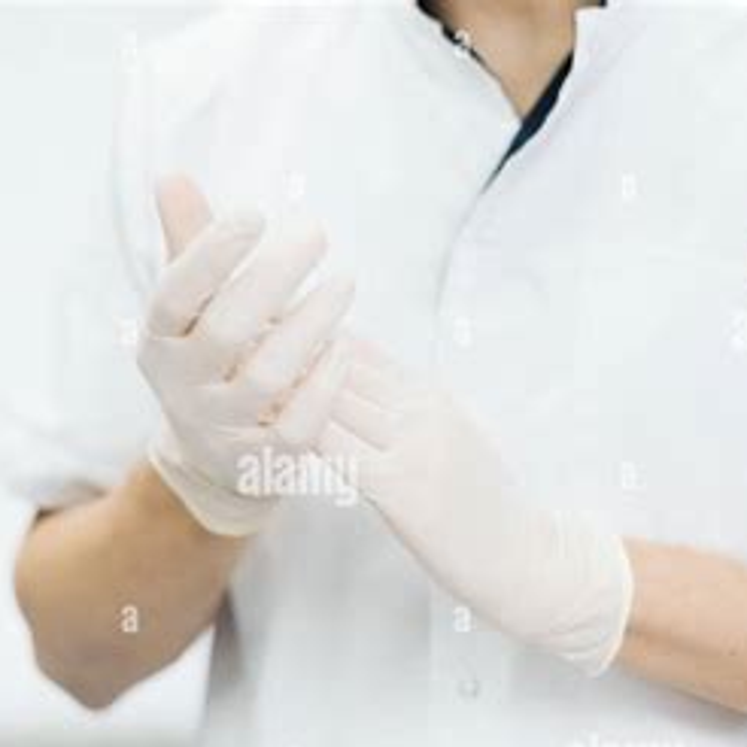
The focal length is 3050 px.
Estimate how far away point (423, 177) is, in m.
1.888
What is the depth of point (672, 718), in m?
1.849
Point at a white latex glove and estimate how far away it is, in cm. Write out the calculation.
Pixel: (238, 353)
Edges: (232, 532), (241, 214)
Span in pixels = √((241 - 232)² + (532 - 214)²) = 318 px
Actual span ≈ 18.0 cm
Depth = focal length × actual span / span in pixels = 3050 × 18.0 / 318 = 172.6 cm
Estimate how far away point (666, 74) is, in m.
1.867
